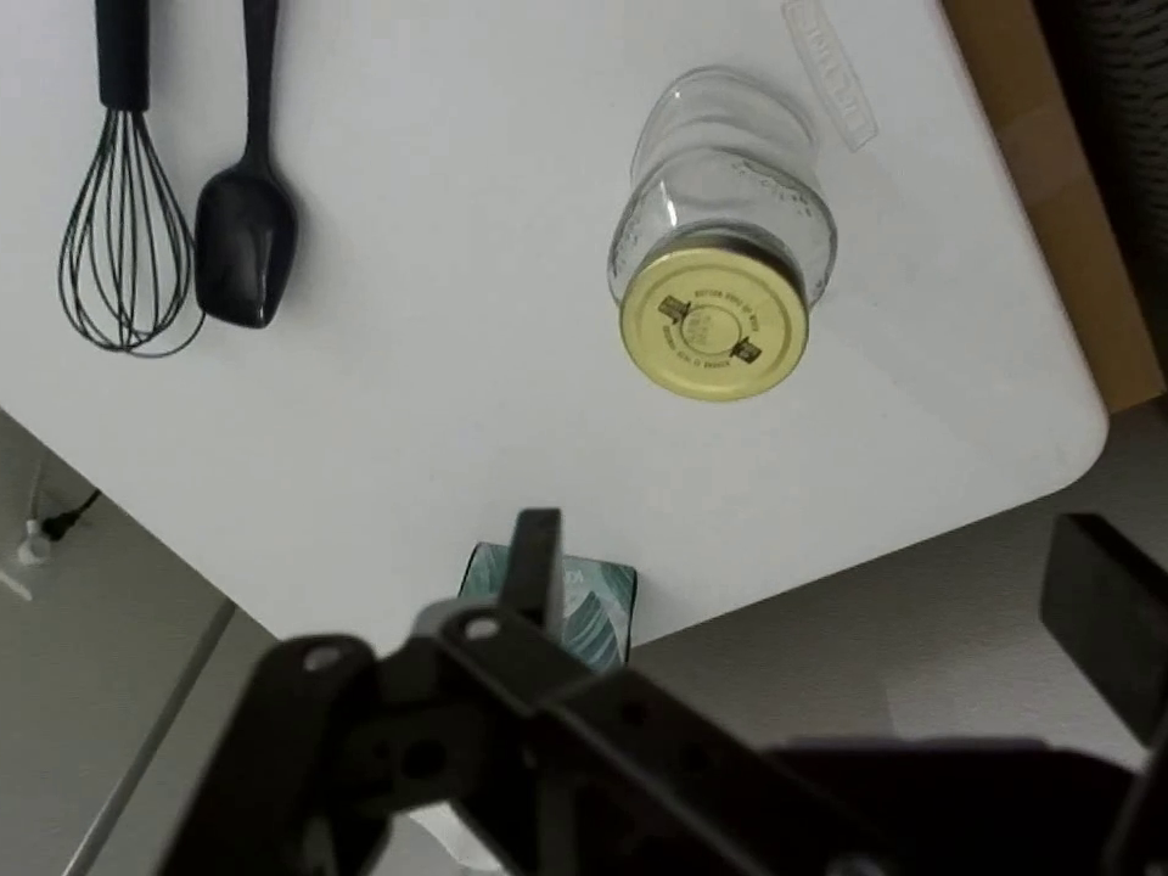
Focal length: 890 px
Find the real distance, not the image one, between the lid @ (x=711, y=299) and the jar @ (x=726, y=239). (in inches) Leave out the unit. 0.8
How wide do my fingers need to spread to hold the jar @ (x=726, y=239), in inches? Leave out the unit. 3.2
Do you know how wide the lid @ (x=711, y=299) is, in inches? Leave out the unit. 2.5
